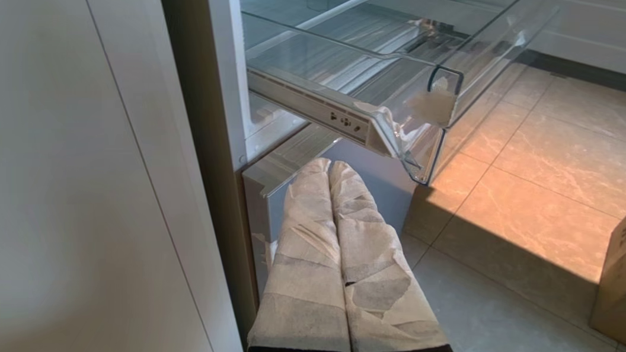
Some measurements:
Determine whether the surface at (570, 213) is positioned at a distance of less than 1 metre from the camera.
no
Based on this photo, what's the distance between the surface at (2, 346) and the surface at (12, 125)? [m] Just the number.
0.234
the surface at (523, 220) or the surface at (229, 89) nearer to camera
surface at (229, 89)
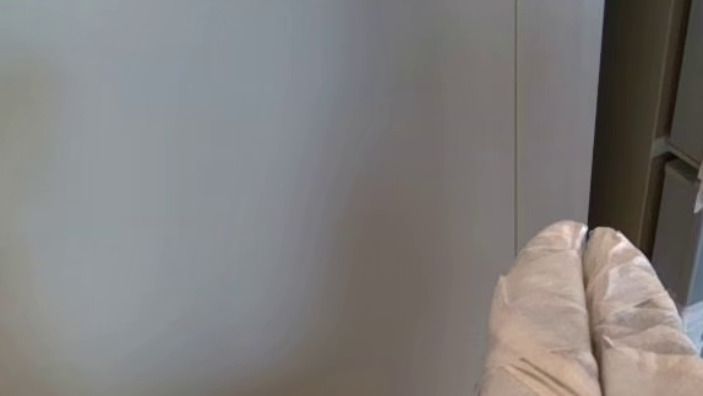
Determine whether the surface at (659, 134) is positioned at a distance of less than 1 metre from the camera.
yes
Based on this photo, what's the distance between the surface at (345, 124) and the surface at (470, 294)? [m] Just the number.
0.194
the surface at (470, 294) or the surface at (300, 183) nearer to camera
surface at (300, 183)
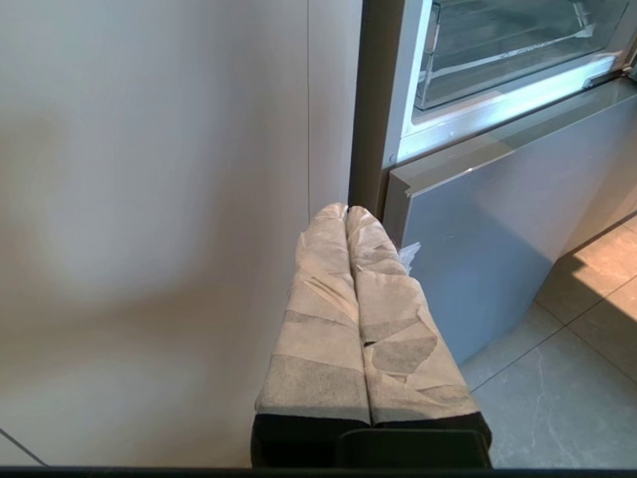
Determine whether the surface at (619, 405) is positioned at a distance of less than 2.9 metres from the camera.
yes
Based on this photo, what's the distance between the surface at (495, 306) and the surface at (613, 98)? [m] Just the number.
0.526
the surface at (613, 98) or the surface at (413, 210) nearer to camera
surface at (413, 210)
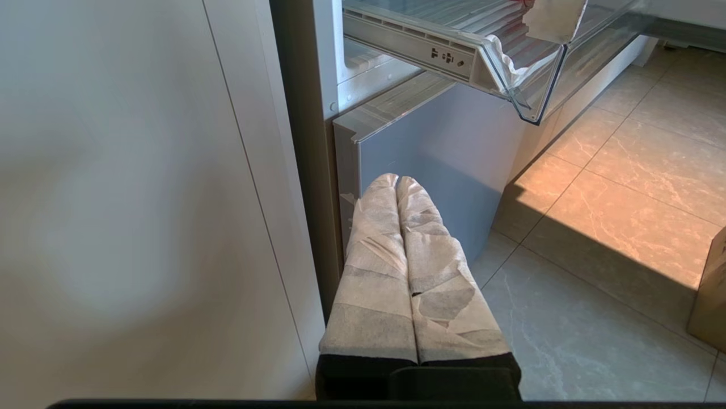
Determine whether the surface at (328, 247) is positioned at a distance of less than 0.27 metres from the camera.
no
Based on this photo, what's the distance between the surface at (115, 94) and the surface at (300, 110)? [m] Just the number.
0.218
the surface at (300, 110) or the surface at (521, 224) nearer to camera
surface at (300, 110)
